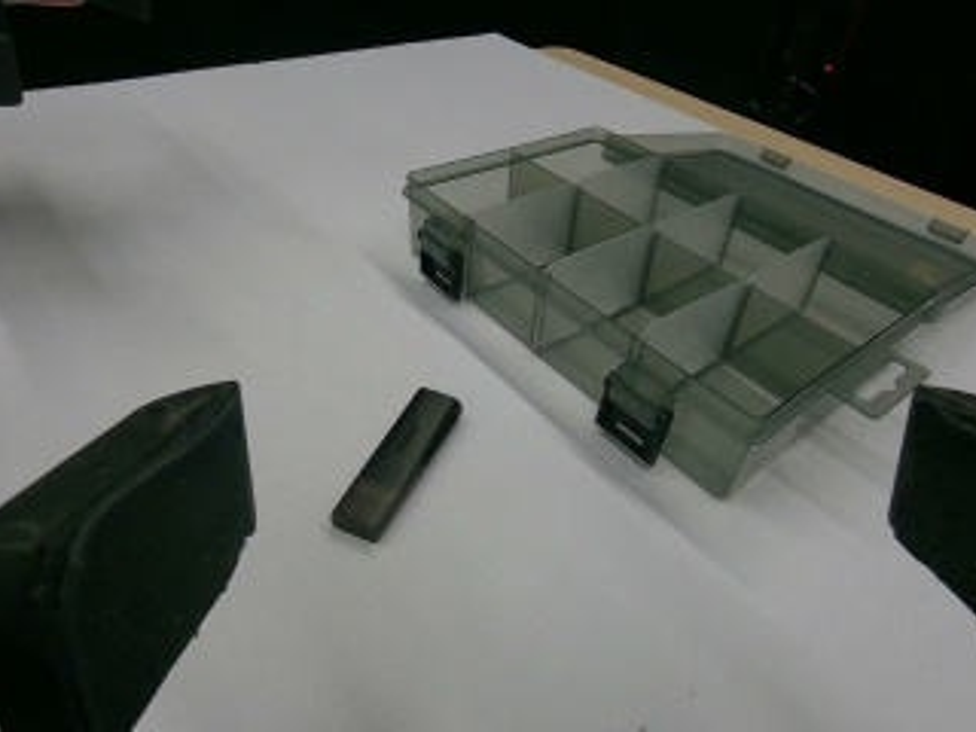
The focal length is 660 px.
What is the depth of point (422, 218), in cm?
30.4
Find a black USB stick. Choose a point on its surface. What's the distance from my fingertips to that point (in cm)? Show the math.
Where the fingertips would meet: at (566, 416), depth ≈ 11.2 cm
Black USB stick: at (379, 492), depth ≈ 20.7 cm
Forward = object depth - fingertip depth = 20.7 - 11.2 = 9.5 cm
Right of the fingertips ≈ -5.1 cm
Down from the fingertips ≈ 3.1 cm
Straight-line distance = √(forward² + right² + down²) = √(9.5² + (-5.1)² + 3.1²) = 11.2 cm
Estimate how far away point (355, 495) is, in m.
0.206
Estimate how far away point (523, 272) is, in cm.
25.9
